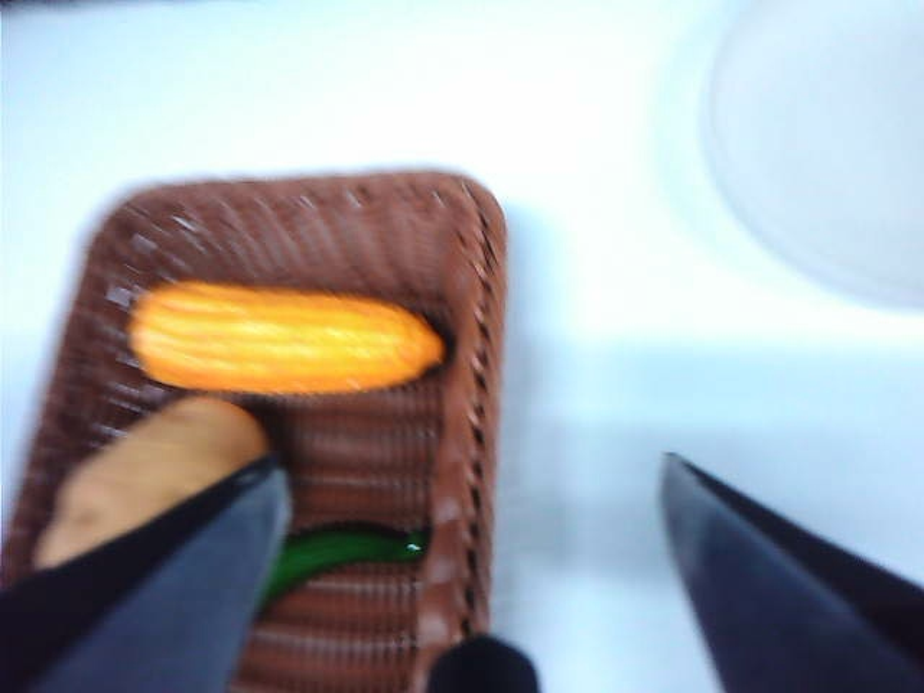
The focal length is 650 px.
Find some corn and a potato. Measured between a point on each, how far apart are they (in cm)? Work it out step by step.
Corn: at (282, 340), depth ≈ 27.1 cm
Potato: at (152, 468), depth ≈ 23.8 cm
Offset in the image plane ≈ 6.0 cm
Depth offset = 27.1 − 23.8 = 3.3 cm
Straight-line distance = √(offset in the image plane² + depth offset²) = √(6.0² + 3.3²) = 6.8 cm
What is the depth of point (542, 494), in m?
0.28
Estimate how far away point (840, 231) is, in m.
0.29
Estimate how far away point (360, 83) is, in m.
0.39
